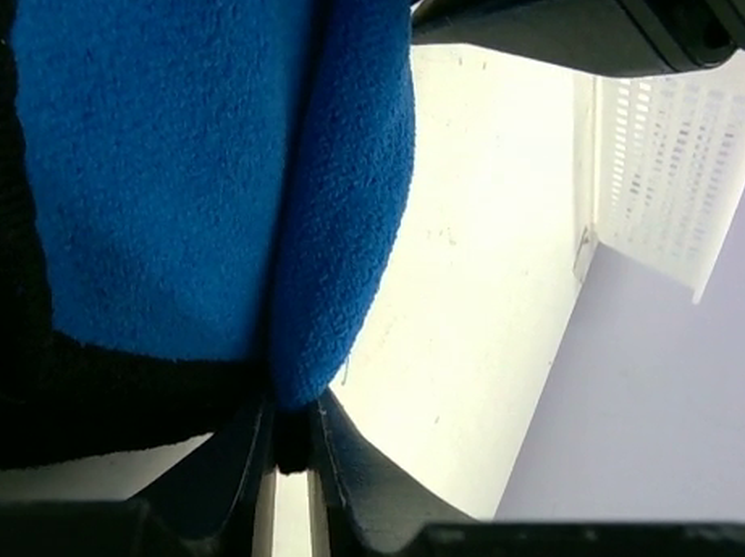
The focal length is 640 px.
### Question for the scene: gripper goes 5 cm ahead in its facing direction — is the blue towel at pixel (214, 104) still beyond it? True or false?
False.

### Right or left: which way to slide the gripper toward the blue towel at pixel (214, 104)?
Left.

